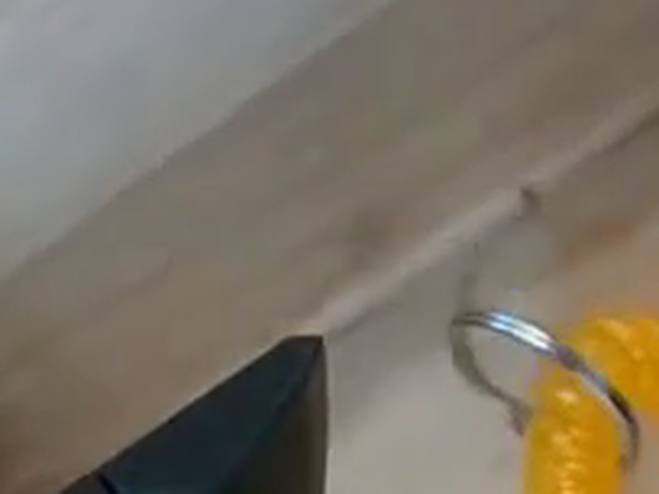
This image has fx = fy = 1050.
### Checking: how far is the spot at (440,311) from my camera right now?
4.8 inches

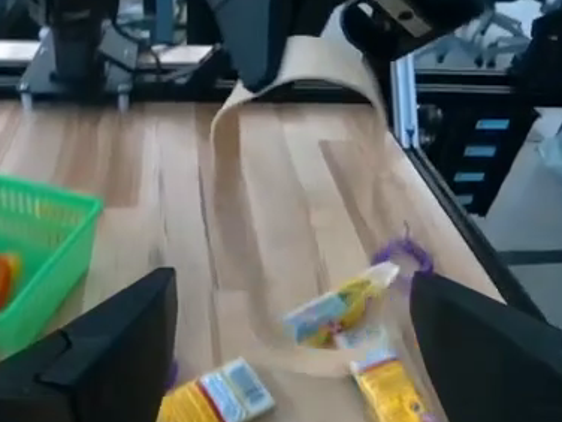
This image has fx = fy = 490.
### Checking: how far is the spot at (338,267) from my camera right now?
15.4 inches

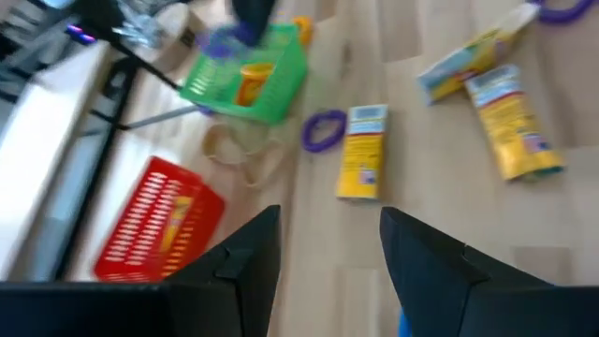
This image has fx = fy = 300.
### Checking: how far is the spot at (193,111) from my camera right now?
18.4 inches

